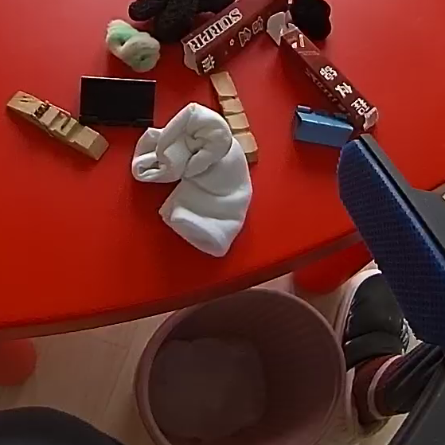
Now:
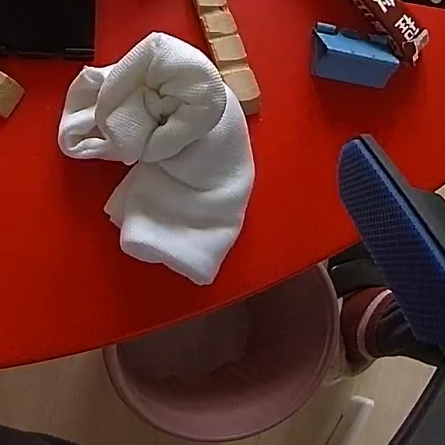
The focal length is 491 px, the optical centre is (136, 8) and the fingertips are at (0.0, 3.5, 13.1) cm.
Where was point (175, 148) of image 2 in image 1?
[203, 167]
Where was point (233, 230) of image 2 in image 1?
[239, 222]
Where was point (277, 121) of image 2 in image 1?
[268, 165]
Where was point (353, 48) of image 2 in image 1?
[321, 120]
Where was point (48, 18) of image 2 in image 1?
[126, 100]
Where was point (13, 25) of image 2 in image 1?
[103, 104]
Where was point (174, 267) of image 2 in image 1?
[202, 244]
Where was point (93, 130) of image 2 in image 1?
[154, 163]
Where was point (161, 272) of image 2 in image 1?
[194, 256]
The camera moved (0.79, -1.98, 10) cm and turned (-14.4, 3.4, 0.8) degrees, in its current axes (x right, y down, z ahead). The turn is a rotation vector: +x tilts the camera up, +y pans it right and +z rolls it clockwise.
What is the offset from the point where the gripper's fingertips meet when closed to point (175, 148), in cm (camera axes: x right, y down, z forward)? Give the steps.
Same point in image 1: (203, 167)
Lens distortion: small
Corrected for the turn = (203, 167) rotated by (14.4, -3.4, -0.8) degrees = (172, 37)
Disparity in y = 37 - 148 = -111 px
Pixels from centre = 37 - 8 = 29 px
Depth = (focal length * move down - pixels from centre * move ahead) / disparity = (491 * (-1.98) - 29 * 10) / (-111) = (-972.18 - 290) / (-111) = -1262.18 / (-111) = 11.4 cm
Right of the camera = (x - centre x) * depth / focal length = (175 - 136) * 11.4 / 491 = 0.9 cm
Down from the camera = (y - centre y) * depth / focal length = (148 - 8) * 11.4 / 491 = 3.3 cm
Offset = (right, down, depth) - fingertips = (0.9, 3.3, 11.4) - (0.0, 3.5, 13.1) = (0.9, -0.2, -1.7) cm
Between the fingers? yes
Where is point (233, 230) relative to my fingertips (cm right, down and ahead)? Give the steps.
Same point in image 1: (239, 222)
Lens distortion: large, but it has little effect on this depth
Corrected for the turn = (239, 222) rotated by (14.4, -3.4, -0.8) degrees = (205, 85)
Disparity in y = 85 - 230 = -145 px
Pixels from centre = 85 - 8 = 77 px
Depth = (focal length * move down - pixels from centre * move ahead) / disparity = (491 * (-1.98) - 77 * 10) / (-145) = (-972.18 - 770) / (-145) = -1742.18 / (-145) = 12.0 cm
Right of the camera ≈ 2.6 cm
Down from the camera ≈ 5.9 cm
Offset = (right, down, depth) - fingertips = (2.6, 5.9, 12.0) - (0.0, 3.5, 13.1) = (2.6, 2.4, -1.1) cm
Between the fingers? no
